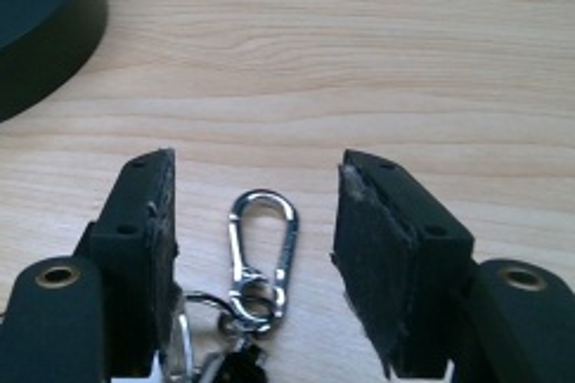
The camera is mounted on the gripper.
(1) I'm curious how wide the metal carabiner clip located at 259,294 is.
Solution: 1.8cm
(2) Give the depth of the metal carabiner clip located at 259,294 relative to the camera.
Solution: 15.0cm
